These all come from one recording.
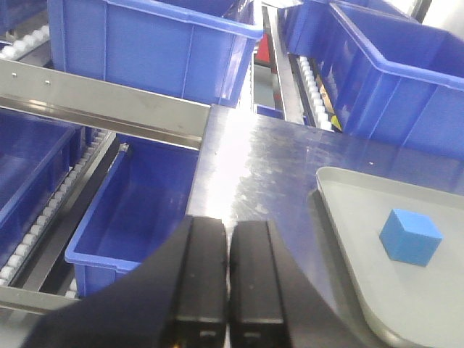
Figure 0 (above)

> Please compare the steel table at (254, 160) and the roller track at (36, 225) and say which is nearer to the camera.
the steel table
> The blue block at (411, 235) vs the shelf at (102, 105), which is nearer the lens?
the blue block
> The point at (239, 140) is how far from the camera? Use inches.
19.2 inches
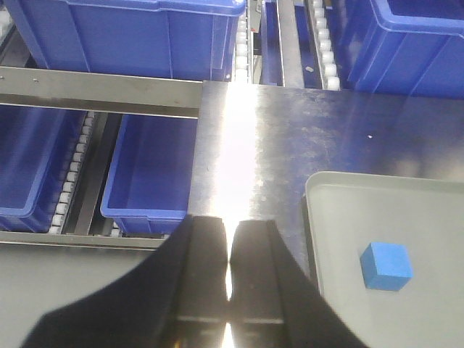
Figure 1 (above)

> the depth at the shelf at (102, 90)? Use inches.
23.4 inches
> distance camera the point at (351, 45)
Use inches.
24.0 inches
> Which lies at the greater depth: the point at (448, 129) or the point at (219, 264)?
the point at (448, 129)
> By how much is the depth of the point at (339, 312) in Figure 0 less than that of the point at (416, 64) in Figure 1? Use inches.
10.8 inches
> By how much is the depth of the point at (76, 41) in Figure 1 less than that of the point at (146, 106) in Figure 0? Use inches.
3.3 inches
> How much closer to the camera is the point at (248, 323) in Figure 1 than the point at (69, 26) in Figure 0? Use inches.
18.6 inches
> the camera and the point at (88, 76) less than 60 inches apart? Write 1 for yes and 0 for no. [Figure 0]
1
